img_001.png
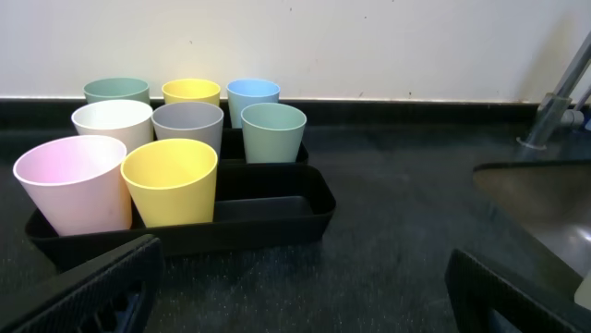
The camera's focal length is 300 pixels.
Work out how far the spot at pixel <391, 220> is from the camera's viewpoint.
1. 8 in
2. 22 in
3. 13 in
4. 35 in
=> 3. 13 in
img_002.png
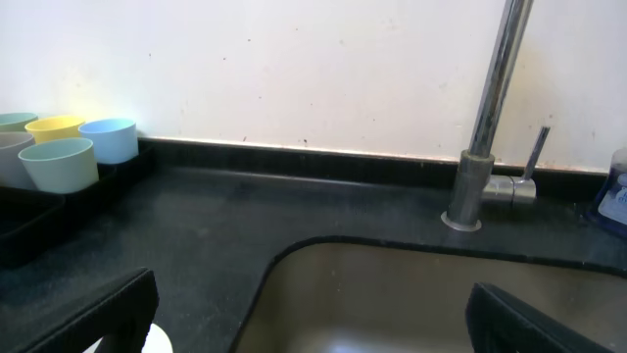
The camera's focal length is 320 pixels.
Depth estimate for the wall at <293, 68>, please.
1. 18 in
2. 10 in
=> 1. 18 in
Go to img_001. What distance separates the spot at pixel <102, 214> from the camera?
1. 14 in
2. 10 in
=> 2. 10 in
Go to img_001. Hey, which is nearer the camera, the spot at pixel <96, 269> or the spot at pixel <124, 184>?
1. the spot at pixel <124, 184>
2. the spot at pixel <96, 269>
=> 2. the spot at pixel <96, 269>
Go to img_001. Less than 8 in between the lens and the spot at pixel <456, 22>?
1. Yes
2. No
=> 2. No
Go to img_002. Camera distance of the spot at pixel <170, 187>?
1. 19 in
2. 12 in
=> 1. 19 in
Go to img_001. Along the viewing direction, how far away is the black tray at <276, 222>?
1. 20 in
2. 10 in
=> 2. 10 in
